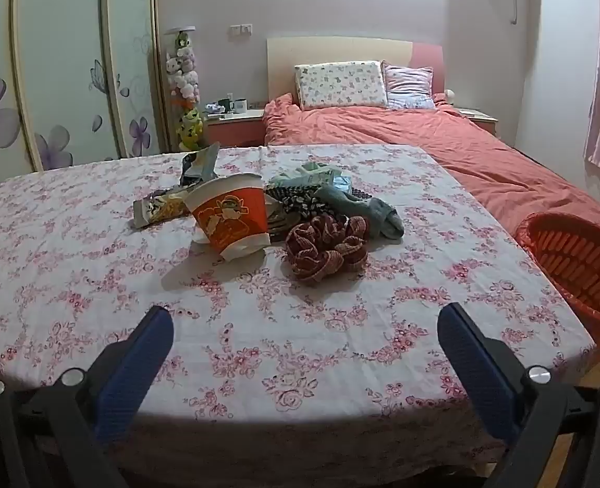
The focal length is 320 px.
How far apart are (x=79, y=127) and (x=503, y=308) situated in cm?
166.3

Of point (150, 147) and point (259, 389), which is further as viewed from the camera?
point (150, 147)

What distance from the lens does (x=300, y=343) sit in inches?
10.18

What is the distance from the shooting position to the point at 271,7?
193.7 cm

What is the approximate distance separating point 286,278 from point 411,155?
1.471 feet

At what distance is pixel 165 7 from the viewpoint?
1816mm

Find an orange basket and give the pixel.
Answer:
(590, 268)

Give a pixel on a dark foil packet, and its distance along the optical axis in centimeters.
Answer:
[199,163], 45.3 centimeters

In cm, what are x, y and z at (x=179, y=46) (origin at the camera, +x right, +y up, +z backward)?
(-88.6, 140.7, -188.5)

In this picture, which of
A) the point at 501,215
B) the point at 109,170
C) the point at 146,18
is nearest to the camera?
the point at 109,170

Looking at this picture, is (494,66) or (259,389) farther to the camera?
(494,66)

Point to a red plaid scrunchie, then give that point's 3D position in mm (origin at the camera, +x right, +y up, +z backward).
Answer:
(325, 247), at (27, -3, -341)

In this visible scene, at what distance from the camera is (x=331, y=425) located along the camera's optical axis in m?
0.20

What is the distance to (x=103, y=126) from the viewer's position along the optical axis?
4.629ft

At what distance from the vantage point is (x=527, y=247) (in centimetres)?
36.0

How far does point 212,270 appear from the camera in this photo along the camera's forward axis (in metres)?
0.34

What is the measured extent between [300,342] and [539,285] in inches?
10.85

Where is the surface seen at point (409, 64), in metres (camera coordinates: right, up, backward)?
(0.882, 1.430, -2.189)

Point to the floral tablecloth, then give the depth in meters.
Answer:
(257,341), 0.260 meters

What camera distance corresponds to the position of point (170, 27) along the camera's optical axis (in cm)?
191.8

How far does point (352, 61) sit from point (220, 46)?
3.347ft

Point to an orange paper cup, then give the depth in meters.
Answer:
(231, 221), 0.329 meters
